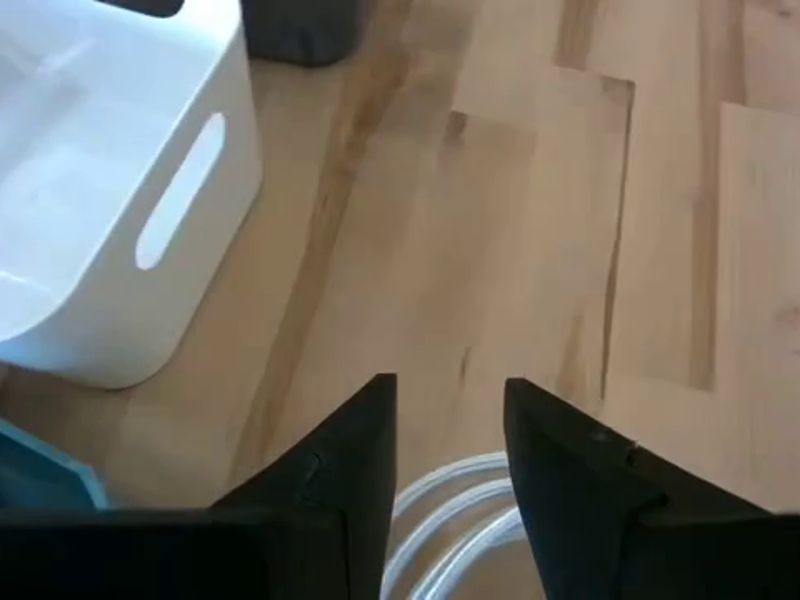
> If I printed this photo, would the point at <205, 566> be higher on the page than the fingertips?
No.
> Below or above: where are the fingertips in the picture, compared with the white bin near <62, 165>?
The fingertips appear below the white bin near <62, 165> in the picture.
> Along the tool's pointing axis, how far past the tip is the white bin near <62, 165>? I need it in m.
Estimated 0.150 m.
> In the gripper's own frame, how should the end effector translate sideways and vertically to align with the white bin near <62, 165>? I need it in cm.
It's 16.4 cm to the left and 3.2 cm up.
